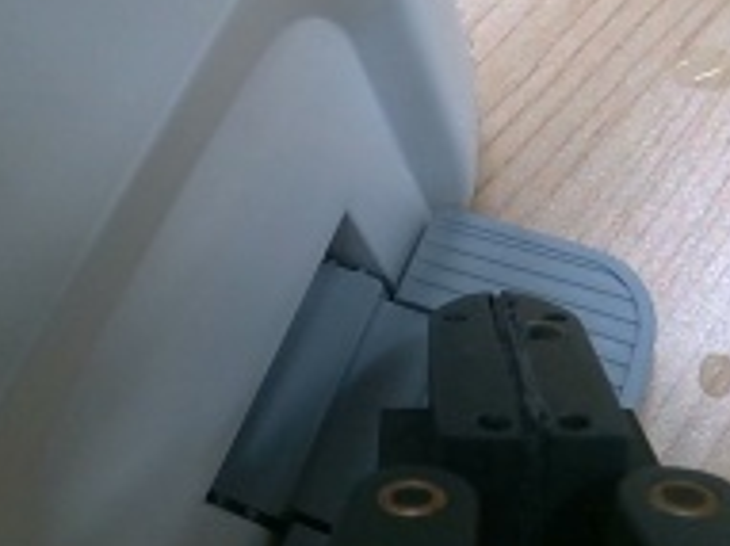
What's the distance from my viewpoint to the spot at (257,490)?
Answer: It's roughly 90 millimeters from the lens.
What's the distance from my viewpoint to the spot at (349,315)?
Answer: It's roughly 98 millimeters from the lens.
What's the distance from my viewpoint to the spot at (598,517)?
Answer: It's roughly 74 millimeters from the lens.
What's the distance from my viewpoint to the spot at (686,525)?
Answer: It's roughly 64 millimeters from the lens.
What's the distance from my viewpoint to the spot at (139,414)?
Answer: It's roughly 75 millimeters from the lens.
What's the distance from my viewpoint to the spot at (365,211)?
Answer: It's roughly 109 millimeters from the lens.
